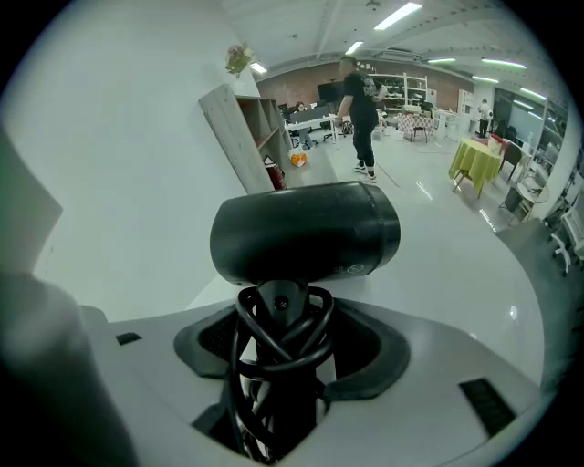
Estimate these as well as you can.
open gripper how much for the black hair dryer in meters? approximately 0.060 meters
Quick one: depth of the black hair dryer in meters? approximately 0.074 meters
